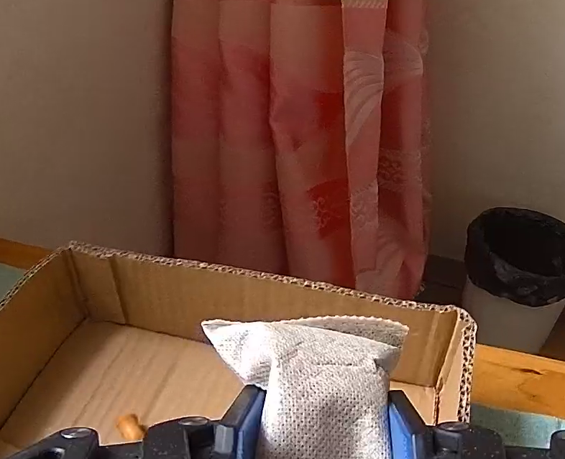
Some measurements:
- I'd like the distance from the camera to pixel column 279, row 230. Tell me briefly.
- It's roughly 80.8 cm from the lens.
- Guess how far pixel column 512, row 85 is from the lens. Tell me briefly.
- About 96.1 cm.
- Can you tell me whether pixel column 475, row 247 or pixel column 139, row 147 is closer to the camera? Tell me briefly.
- Pixel column 139, row 147, by the look of it.
- How far off is pixel column 170, row 57 from whoever took this picture? Tell me briefly.
- Maybe 74.9 cm.
- Assess if pixel column 147, row 409 is at a larger distance from the camera than pixel column 50, row 108.
- Nope
- dist pixel column 50, row 108 to pixel column 170, row 57? Tell me briefly.
- Looks like 25.8 cm.
